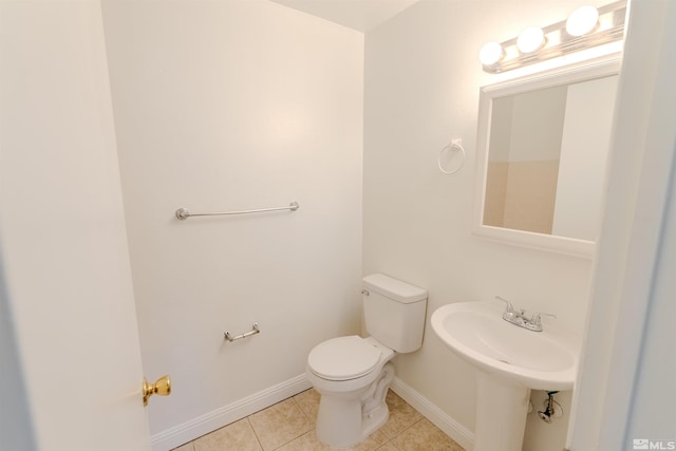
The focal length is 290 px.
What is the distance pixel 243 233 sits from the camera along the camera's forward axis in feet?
5.56

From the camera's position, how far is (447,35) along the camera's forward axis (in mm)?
1493

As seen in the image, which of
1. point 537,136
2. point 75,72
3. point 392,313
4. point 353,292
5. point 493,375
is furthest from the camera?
point 353,292

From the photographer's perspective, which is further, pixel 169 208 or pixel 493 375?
pixel 169 208

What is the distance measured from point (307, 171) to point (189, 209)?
73 centimetres

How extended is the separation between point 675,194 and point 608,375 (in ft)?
0.67

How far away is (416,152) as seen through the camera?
67.5 inches

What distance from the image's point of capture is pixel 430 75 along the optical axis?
1.59 m

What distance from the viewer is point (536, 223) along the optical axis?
4.00 feet

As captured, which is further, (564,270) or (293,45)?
(293,45)

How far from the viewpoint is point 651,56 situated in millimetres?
285

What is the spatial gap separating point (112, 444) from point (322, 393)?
1306 mm

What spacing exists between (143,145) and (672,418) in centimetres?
174

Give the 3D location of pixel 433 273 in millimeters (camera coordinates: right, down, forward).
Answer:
(550, 274, 1697)

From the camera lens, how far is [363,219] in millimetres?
2162

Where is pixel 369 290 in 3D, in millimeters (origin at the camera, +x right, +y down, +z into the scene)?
(203, 428, 1926)

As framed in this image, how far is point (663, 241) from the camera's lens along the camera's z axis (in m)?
0.29

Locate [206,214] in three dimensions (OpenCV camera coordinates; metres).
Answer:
(-0.69, -0.06, 1.56)

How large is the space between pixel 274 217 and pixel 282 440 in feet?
4.15

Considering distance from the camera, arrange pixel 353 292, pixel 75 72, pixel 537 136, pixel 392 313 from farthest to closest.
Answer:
1. pixel 353 292
2. pixel 392 313
3. pixel 537 136
4. pixel 75 72

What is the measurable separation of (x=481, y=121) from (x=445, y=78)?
13.7 inches

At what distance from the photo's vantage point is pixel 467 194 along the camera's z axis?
1.49m

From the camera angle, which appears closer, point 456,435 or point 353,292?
point 456,435
